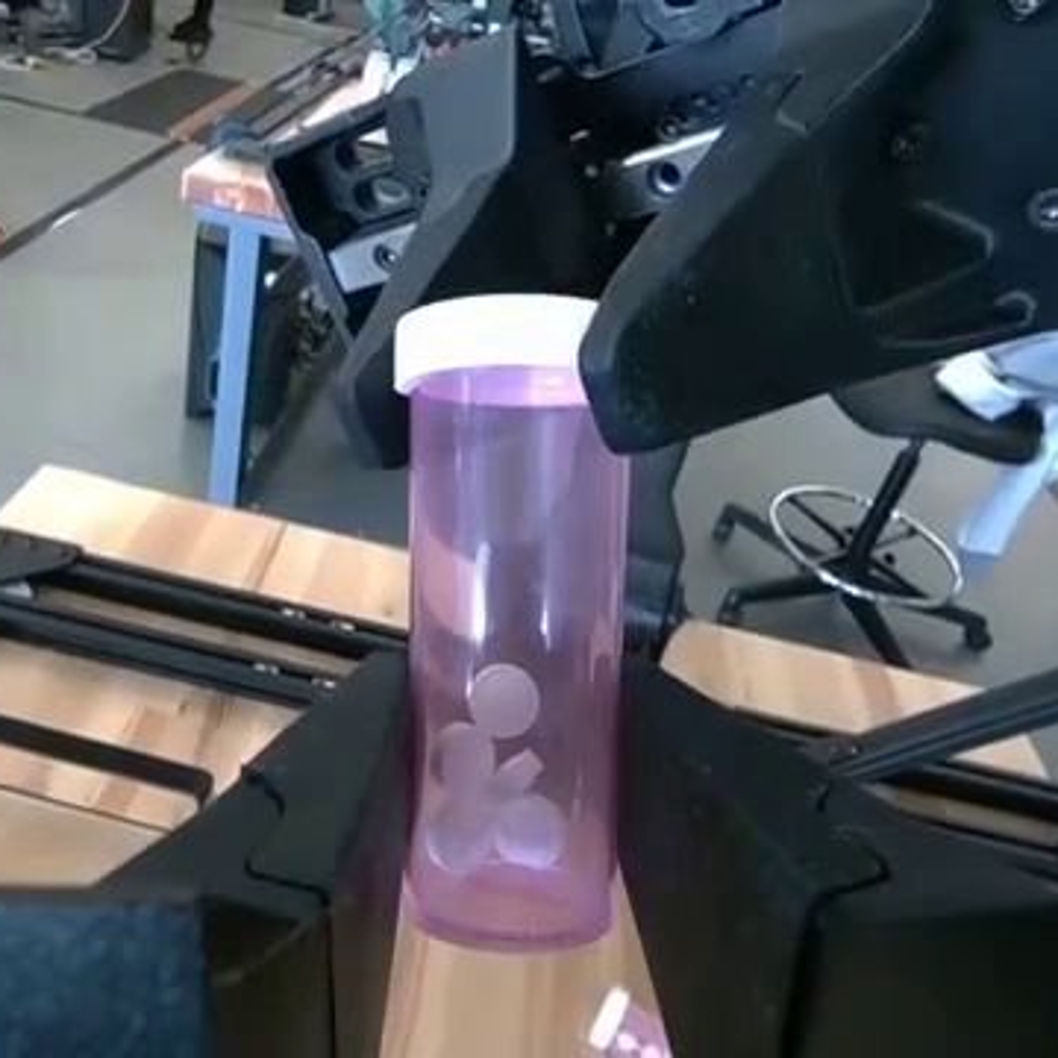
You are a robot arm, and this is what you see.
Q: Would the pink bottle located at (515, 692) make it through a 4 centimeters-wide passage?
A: Yes
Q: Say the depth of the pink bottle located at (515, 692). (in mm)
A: Approximately 96 millimeters
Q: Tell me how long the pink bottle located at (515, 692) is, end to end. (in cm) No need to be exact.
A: Approximately 7 centimeters
